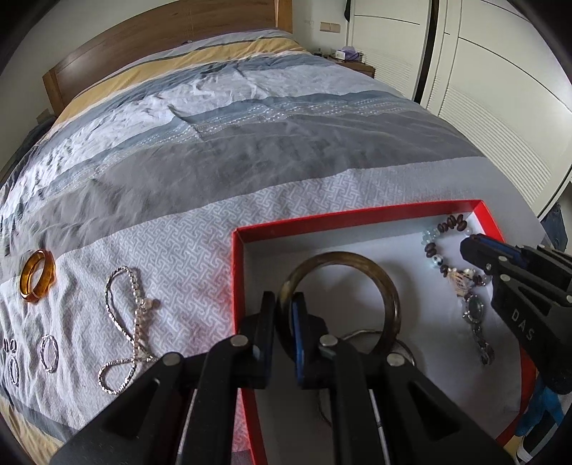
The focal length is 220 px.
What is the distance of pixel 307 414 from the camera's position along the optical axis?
3.75 inches

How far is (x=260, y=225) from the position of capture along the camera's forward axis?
0.386 ft

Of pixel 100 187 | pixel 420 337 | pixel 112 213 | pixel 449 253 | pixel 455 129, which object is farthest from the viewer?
pixel 455 129

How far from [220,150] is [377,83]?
0.511 metres

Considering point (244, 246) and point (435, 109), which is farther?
point (435, 109)

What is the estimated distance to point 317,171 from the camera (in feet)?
0.640

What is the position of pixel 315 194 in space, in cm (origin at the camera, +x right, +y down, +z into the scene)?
(2.7, -3.9, 18.1)

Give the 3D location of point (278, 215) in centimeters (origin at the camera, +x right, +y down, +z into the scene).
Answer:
(-0.4, -2.0, 16.9)

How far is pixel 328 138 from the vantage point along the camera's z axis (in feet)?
0.768

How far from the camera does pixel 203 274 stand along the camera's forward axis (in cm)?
14.4

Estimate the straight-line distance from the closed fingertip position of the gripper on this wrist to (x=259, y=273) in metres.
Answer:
0.023

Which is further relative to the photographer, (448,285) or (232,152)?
(232,152)

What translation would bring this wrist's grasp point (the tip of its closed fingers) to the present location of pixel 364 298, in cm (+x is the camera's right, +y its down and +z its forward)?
(5.3, 0.3, 0.2)

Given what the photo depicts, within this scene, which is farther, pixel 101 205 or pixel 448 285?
pixel 101 205

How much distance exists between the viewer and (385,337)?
0.112m

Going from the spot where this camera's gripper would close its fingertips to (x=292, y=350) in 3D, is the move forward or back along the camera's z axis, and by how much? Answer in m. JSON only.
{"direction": "back", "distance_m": 0.024}

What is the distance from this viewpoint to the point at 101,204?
0.636ft

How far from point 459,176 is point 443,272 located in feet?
0.542

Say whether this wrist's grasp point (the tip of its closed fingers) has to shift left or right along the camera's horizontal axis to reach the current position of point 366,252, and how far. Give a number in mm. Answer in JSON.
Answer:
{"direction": "right", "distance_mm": 59}

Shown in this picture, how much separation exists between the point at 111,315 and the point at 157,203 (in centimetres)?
11.2

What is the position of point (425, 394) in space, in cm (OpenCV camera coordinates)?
(4.4, 4.7, 4.4)

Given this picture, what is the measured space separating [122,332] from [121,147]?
0.325m

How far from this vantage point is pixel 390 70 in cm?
96.8

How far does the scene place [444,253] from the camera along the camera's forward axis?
0.144 m

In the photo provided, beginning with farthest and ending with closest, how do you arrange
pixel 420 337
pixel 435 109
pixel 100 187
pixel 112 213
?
pixel 435 109, pixel 100 187, pixel 112 213, pixel 420 337

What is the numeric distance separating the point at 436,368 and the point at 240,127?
13.10 inches

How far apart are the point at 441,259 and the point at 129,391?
19.6 centimetres
